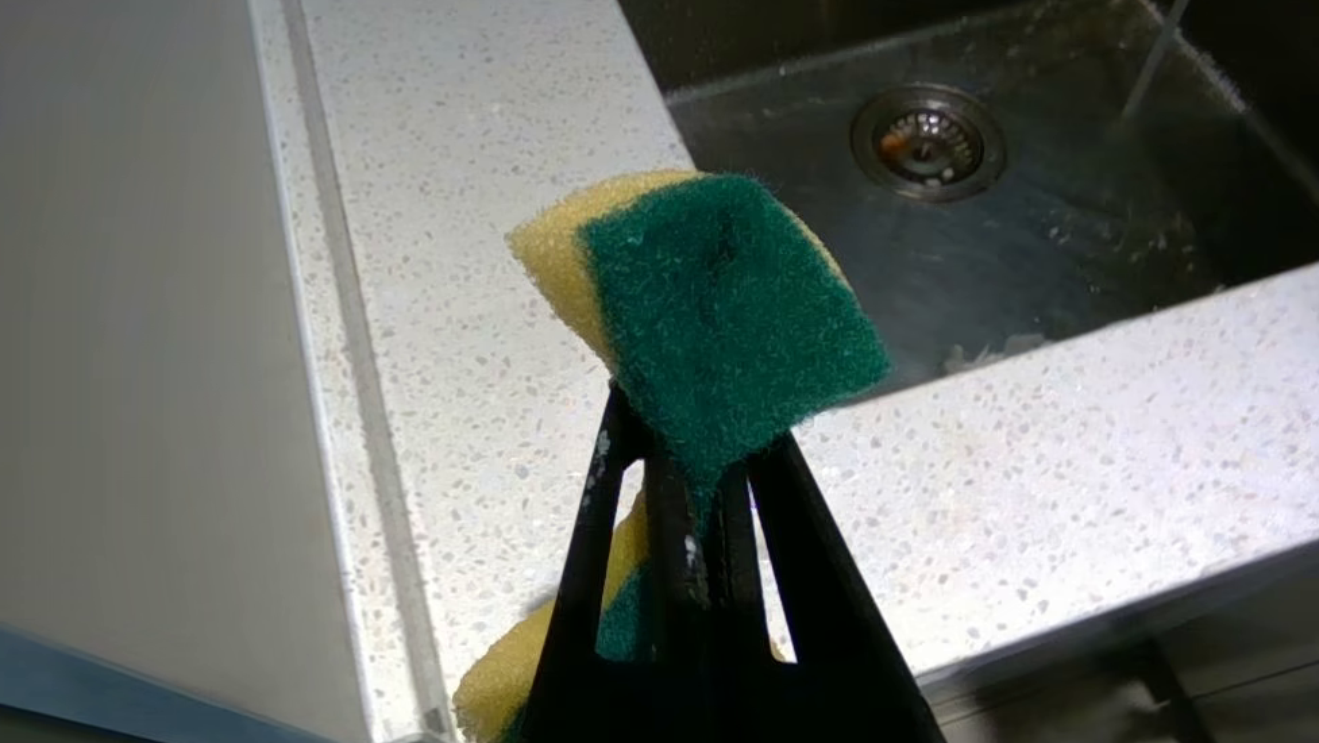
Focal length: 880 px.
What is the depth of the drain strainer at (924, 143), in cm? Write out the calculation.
True size: about 11.2 cm
Opposite edges: (852, 143), (1002, 143)
Apparent size = 1002 - 852 = 150 px
Distance from the camera = focal length * true size / apparent size = 880 * 11.2 / 150 = 65.7 cm
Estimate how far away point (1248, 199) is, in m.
0.62
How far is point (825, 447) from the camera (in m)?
0.32
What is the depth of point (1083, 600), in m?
0.29
